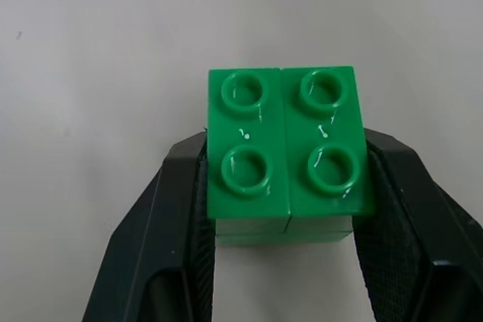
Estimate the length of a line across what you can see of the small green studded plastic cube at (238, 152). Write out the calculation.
True span ≈ 1.6 cm
Edges: (208, 152), (286, 152)
Span in the image = 286 − 208 = 78 px
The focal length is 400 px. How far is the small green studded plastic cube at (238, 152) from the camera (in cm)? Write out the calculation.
Depth = focal length × true span ÷ span in the image = 400 × 1.6 ÷ 78 = 8.2 cm
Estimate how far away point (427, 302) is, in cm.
6.1
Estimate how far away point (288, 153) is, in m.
0.080
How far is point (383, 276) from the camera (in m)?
0.072
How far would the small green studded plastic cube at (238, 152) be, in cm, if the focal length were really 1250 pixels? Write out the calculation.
Depth = focal length × true span ÷ span in the image = 1250 × 1.6 ÷ 78 = 25.6 cm
